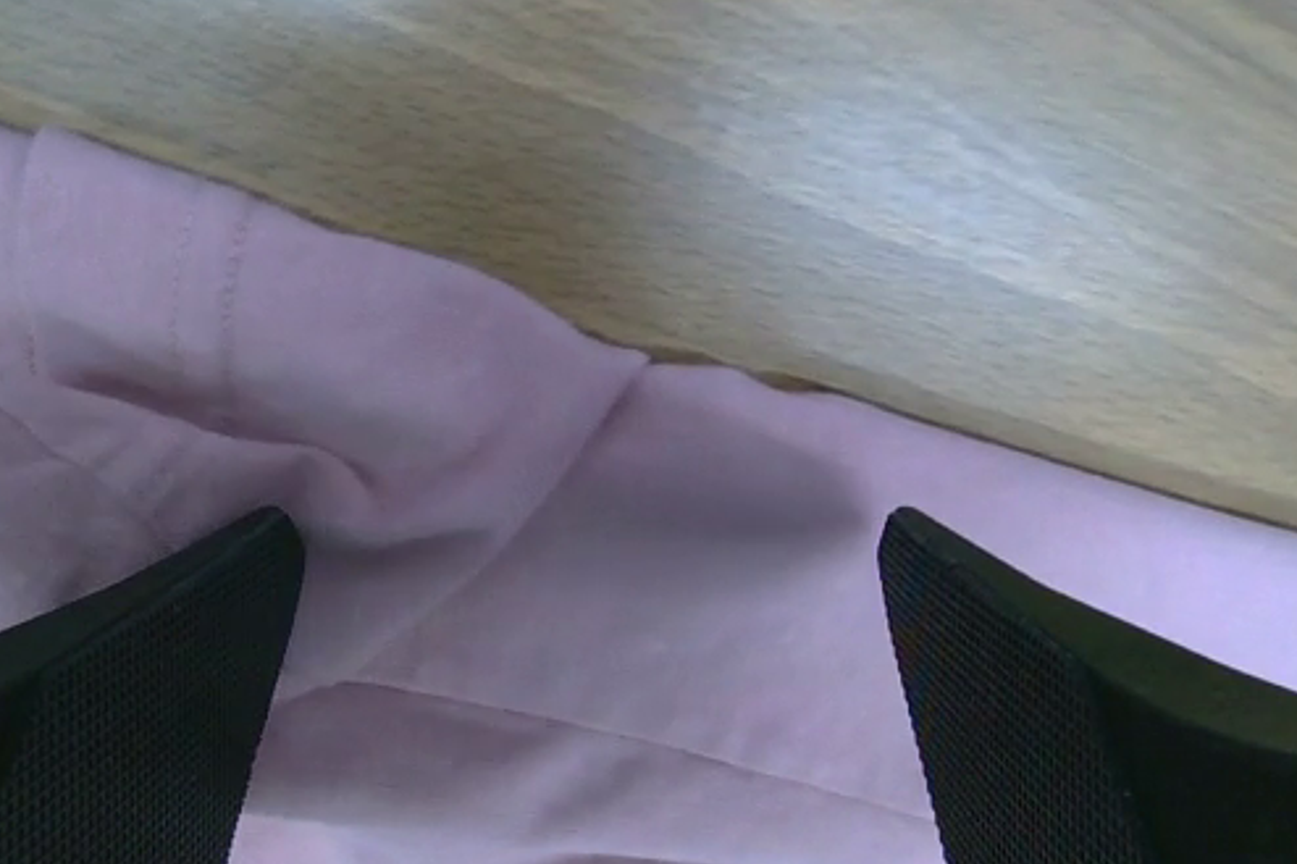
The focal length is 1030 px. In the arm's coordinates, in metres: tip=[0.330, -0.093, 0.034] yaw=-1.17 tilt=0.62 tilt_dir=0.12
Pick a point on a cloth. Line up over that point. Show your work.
Cloth: pixel (586, 773)
Going straight down, the gripper lands at: (570, 501)
Error right in the picture ≈ 0.001 m
Error up in the picture ≈ -0.048 m
Picture right, in the arm's axes = (cos(yaw), sin(yaw)) = (cos(-1.17), sin(-1.17)) = (0.390, -0.921)
Picture up, in the arm's axes = (-sin(yaw), cos(yaw)) = (0.921, 0.390)
Move = error right · picture right + error up · picture up = 0.001 · (0.390, -0.921) + (-0.048) · (0.921, 0.390) = (-0.044, -0.020) m
Goal = tip + move = (0.330, -0.093) + (-0.044, -0.020) = (0.286, -0.113) m
Length of the move = √((-0.044)² + (-0.020)²) = 0.048 m
Lined up before the move (within 0.02 m)? 0.048 ≥ 0.02, so no
